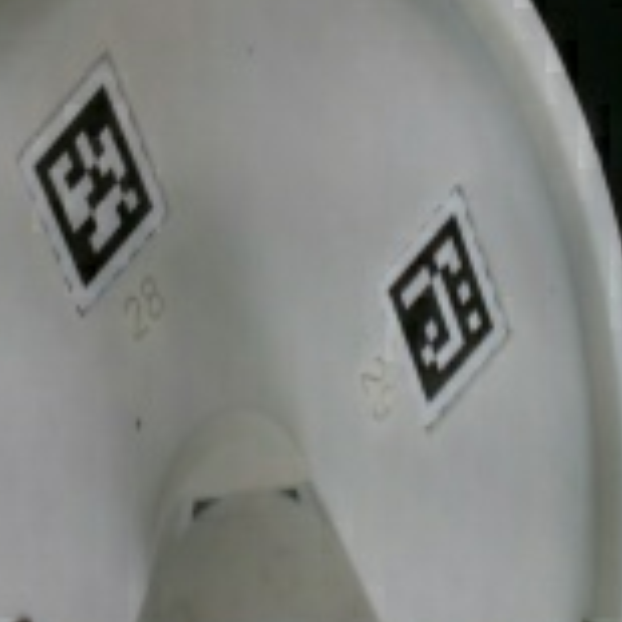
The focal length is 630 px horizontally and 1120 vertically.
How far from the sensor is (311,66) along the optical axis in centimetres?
15.9

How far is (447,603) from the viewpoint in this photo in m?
0.170

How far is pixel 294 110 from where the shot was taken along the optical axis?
15.9 cm

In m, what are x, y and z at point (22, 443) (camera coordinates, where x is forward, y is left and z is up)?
(0.150, 0.071, -0.018)

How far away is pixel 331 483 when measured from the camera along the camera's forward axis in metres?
0.164

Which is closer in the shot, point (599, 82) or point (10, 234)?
point (10, 234)

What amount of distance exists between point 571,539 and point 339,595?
12.0 cm

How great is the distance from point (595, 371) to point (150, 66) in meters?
0.121

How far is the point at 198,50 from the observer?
0.507 feet

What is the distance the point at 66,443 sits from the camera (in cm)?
15.2

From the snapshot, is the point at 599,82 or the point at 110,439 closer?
the point at 110,439

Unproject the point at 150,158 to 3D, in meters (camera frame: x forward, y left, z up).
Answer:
(0.154, 0.039, 0.021)

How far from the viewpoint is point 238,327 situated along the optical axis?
15.8 cm

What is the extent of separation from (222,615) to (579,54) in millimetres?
142

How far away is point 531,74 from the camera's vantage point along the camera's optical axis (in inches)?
6.22

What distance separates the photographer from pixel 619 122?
0.578 feet

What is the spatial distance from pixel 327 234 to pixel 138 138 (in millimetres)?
49

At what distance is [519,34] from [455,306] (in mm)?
40

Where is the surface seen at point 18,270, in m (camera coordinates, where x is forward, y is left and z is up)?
(0.149, 0.071, 0.006)

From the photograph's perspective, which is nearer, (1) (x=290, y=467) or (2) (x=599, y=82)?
(1) (x=290, y=467)

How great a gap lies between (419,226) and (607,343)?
0.162 ft
